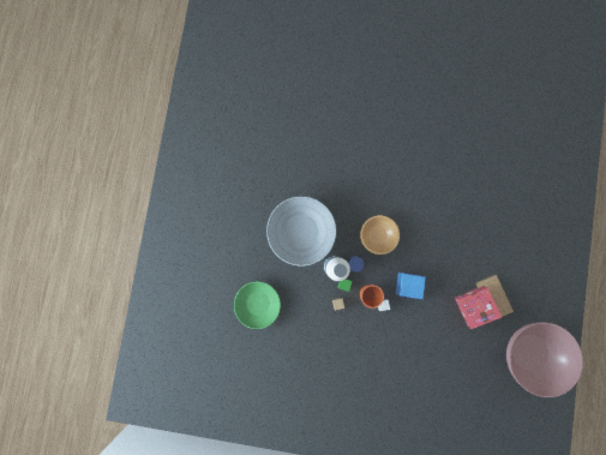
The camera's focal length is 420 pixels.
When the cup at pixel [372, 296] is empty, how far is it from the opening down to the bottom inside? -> around 7.2 cm
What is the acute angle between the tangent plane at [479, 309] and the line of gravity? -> around 81°
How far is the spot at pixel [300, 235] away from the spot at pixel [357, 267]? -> around 16.7 cm
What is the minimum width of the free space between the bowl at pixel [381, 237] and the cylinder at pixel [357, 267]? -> around 2.8 cm
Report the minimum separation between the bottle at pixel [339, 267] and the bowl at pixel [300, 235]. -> around 1.3 cm
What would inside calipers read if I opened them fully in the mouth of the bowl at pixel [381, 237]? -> around 9.2 cm
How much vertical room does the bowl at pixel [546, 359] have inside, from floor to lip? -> around 6.8 cm
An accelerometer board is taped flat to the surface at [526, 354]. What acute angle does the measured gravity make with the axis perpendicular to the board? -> around 0°
